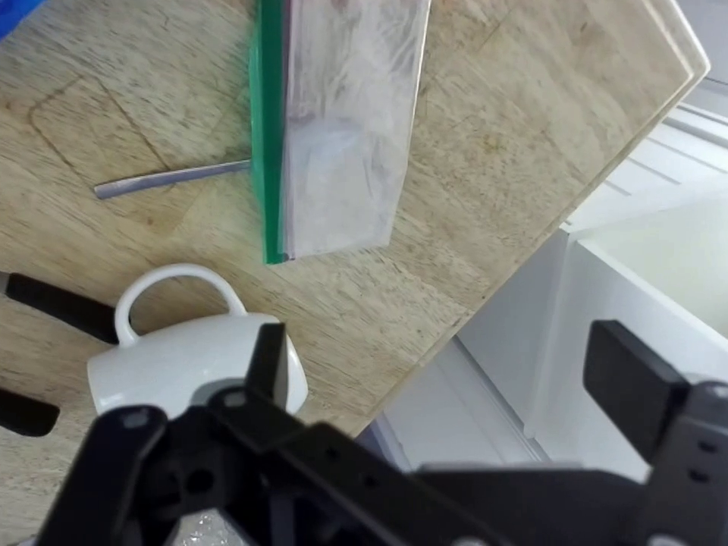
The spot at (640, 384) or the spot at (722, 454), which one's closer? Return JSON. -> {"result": "spot at (722, 454)"}
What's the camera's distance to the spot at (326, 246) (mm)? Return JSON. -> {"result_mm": 348}
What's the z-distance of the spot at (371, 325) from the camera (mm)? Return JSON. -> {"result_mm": 414}
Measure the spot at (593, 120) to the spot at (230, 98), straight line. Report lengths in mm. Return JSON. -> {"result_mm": 237}
